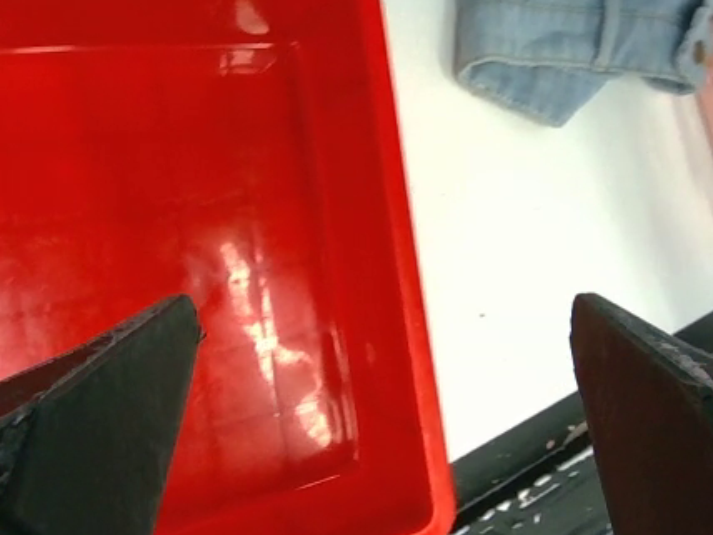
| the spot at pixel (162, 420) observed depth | 12.9cm. |
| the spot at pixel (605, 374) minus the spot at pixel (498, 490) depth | -30.9cm. |
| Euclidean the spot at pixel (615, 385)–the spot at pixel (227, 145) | 27.9cm. |
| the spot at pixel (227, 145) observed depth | 35.6cm. |
